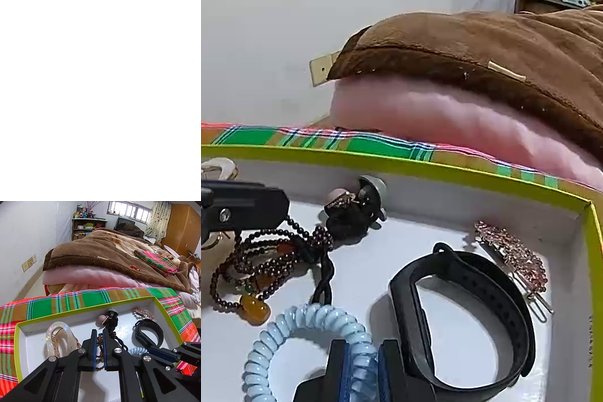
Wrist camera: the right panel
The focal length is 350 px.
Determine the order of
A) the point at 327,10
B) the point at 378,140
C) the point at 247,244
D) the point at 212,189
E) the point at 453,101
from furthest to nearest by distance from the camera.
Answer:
1. the point at 327,10
2. the point at 453,101
3. the point at 378,140
4. the point at 247,244
5. the point at 212,189

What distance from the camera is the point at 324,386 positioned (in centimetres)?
8.1

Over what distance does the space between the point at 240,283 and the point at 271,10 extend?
0.95 metres

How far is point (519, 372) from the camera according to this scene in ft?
0.37

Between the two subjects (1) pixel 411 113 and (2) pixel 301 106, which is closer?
(1) pixel 411 113

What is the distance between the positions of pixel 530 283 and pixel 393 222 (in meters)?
0.08

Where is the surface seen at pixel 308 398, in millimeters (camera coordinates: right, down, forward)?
(-23, 50, 77)

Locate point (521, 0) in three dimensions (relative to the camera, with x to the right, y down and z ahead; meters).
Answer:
(0.748, -1.246, 1.825)

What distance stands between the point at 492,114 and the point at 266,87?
82.8 centimetres

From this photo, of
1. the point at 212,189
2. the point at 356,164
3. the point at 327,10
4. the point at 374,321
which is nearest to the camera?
the point at 212,189

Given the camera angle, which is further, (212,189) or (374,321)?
(374,321)

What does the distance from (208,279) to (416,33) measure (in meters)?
0.35

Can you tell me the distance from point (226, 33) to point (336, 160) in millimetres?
841

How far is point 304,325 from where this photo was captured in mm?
136

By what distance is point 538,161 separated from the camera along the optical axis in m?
0.30

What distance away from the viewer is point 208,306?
148 mm

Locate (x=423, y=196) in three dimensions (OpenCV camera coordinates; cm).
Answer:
(1.1, -0.2, 18.3)

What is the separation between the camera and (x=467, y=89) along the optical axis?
1.086 ft

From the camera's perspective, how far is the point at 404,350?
11.8 cm

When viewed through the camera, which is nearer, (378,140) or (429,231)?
(429,231)

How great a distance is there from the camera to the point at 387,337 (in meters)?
0.14

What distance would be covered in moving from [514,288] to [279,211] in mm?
106

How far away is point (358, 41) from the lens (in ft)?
1.35
